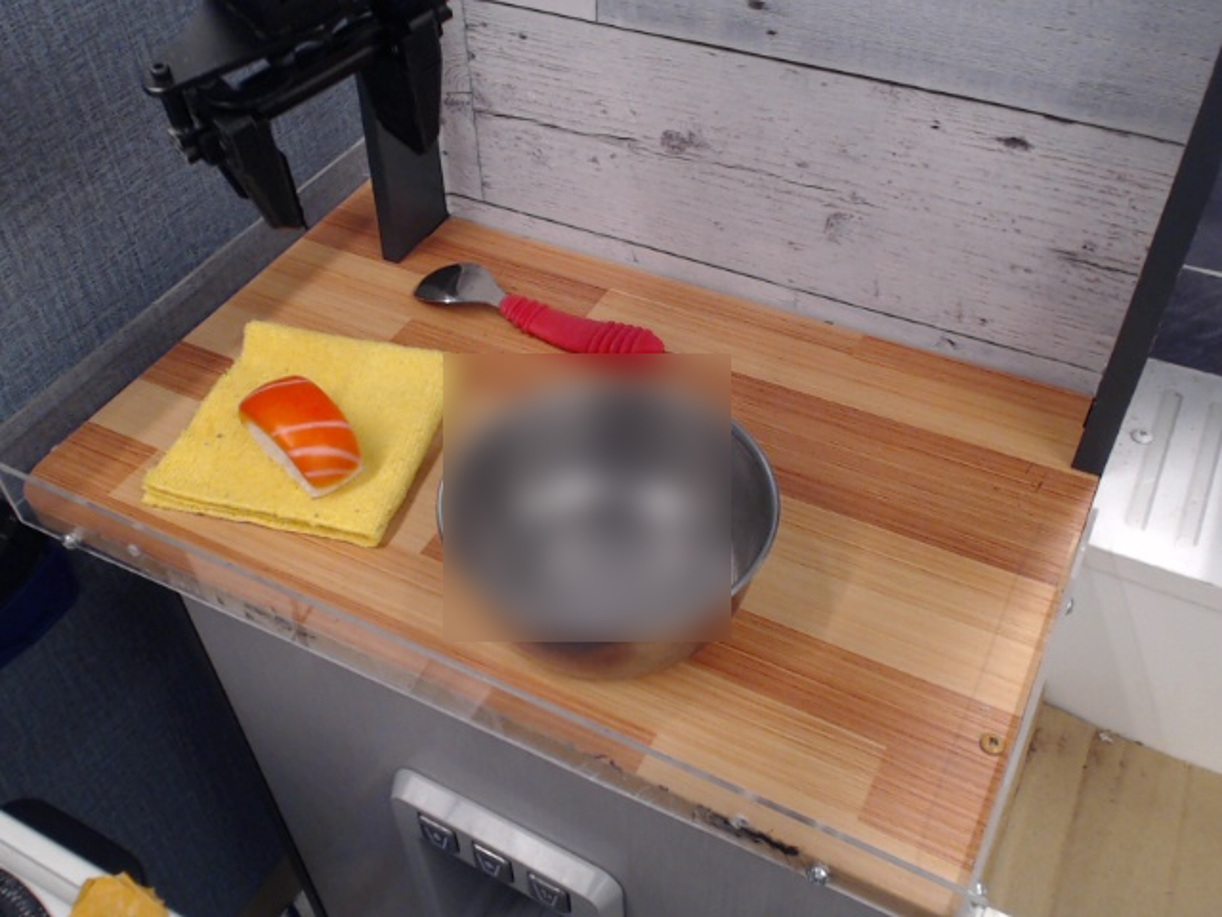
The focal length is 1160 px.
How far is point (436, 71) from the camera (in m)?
0.384
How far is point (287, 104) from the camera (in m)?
0.361
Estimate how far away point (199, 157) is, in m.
0.351
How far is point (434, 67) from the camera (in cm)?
38.2
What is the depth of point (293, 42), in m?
0.341
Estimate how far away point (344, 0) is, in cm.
34.5
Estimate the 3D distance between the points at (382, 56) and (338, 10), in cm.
3.2
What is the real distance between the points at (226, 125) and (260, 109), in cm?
1.8
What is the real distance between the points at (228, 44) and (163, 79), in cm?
2.2
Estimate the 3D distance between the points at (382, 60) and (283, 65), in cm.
3.8
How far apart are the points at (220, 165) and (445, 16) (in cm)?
8.9
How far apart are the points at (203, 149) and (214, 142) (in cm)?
0.4
